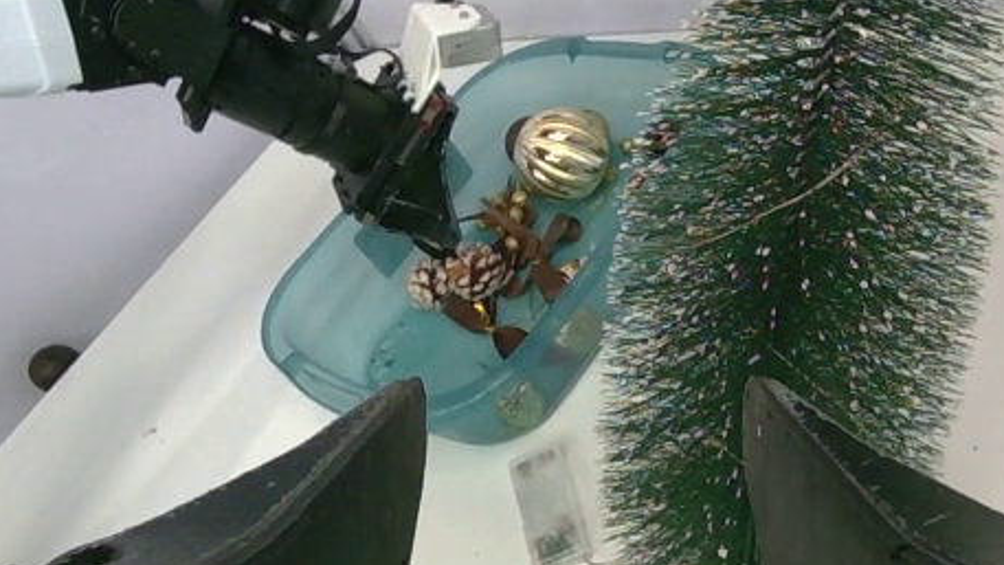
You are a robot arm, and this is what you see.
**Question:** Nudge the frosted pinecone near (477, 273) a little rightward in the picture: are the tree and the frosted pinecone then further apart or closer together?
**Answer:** Closer together

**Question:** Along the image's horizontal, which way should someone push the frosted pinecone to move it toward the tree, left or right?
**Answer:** Right

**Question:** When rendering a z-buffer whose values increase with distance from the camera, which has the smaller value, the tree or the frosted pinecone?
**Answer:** The tree

